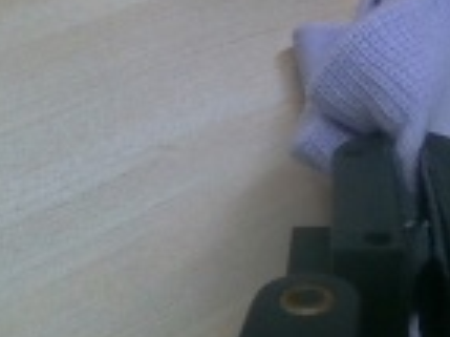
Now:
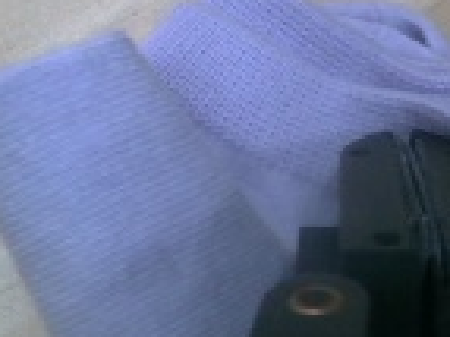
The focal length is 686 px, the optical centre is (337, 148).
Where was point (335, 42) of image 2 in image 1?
out of view
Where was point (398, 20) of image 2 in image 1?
out of view
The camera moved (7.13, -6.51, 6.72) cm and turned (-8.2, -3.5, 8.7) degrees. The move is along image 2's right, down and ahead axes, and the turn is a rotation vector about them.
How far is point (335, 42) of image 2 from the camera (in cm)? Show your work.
In image 1: out of view, so can't triangulate
Depth ≈ 9.9 cm
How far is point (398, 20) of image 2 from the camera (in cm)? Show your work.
In image 1: out of view, so can't triangulate
Depth ≈ 10.5 cm
